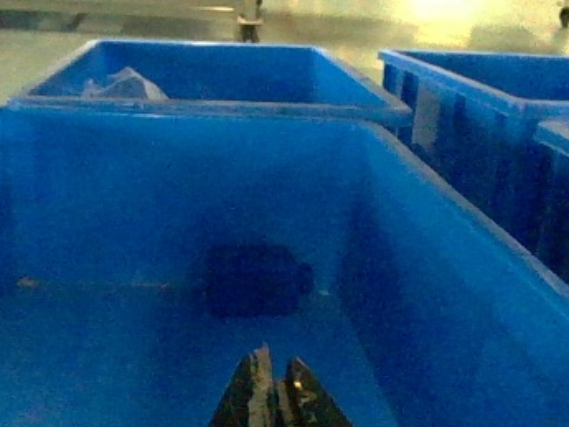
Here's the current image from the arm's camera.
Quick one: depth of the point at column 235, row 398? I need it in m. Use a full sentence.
The distance between the lens and the point at column 235, row 398 is 0.090 m.
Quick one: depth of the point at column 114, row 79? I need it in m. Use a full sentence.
The distance between the lens and the point at column 114, row 79 is 0.809 m.
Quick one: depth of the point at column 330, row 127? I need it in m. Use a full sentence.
The distance between the lens and the point at column 330, row 127 is 0.552 m.
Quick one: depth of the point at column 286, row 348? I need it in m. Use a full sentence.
The distance between the lens and the point at column 286, row 348 is 0.506 m.
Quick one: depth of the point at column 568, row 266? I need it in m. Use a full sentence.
The distance between the lens and the point at column 568, row 266 is 0.541 m.
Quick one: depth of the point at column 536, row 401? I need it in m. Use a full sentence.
The distance between the lens and the point at column 536, row 401 is 0.269 m.
